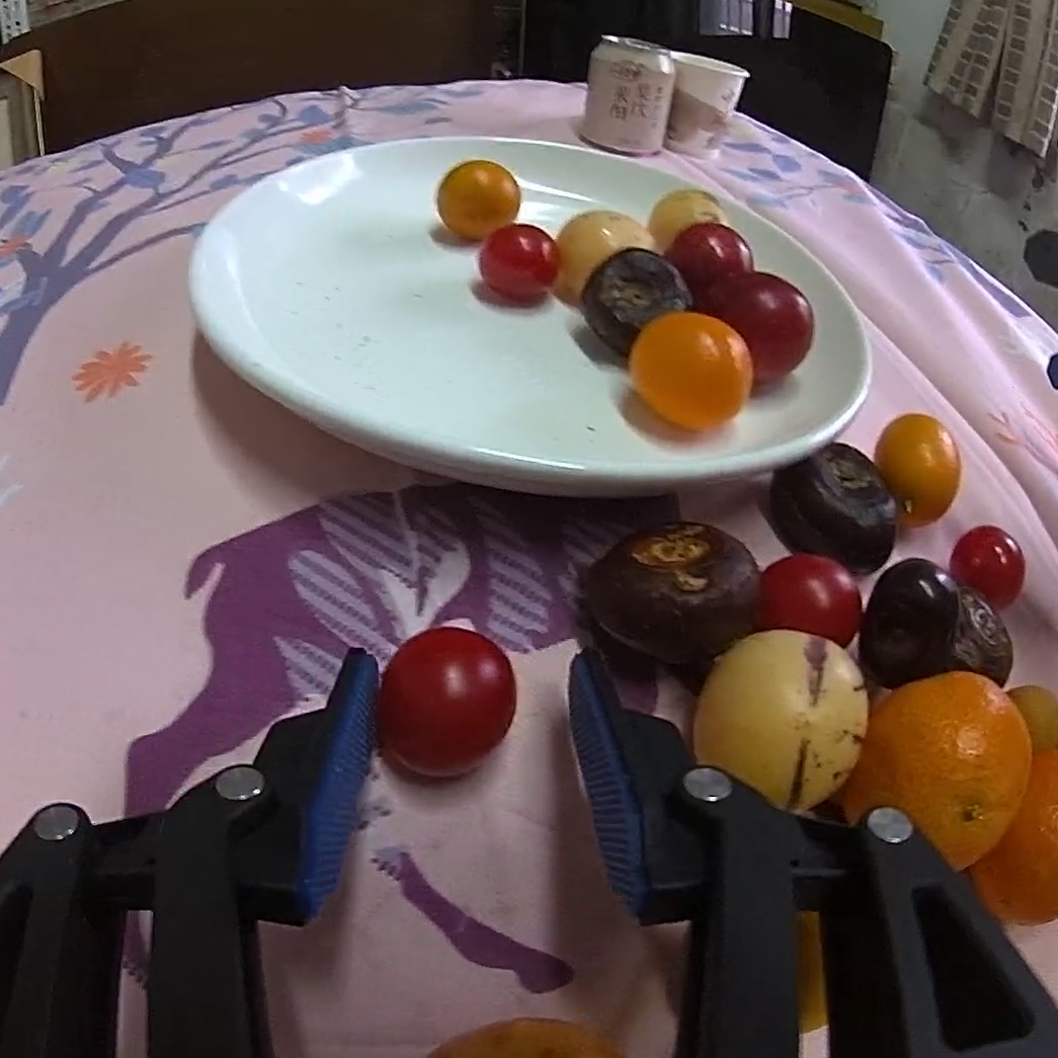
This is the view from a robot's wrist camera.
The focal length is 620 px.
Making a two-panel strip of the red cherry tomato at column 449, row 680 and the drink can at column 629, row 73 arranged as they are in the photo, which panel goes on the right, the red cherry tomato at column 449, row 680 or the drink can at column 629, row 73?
the drink can
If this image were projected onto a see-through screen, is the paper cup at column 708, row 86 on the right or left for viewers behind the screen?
left
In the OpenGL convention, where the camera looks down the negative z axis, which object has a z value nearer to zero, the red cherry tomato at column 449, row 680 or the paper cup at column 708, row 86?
the red cherry tomato
